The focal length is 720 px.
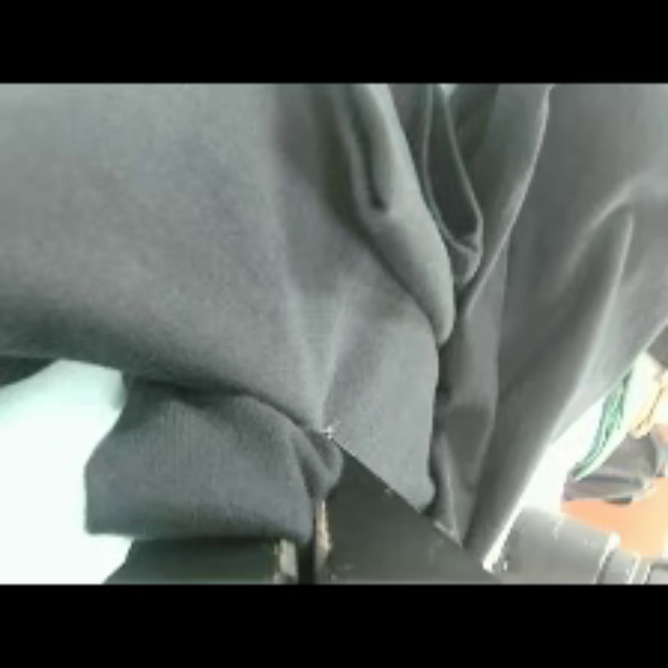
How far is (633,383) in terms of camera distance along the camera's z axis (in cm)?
93.2

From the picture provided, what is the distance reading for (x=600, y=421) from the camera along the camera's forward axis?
863 millimetres

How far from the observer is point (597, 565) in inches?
21.42

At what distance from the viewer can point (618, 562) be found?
0.554 m

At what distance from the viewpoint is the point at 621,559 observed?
55.7 centimetres
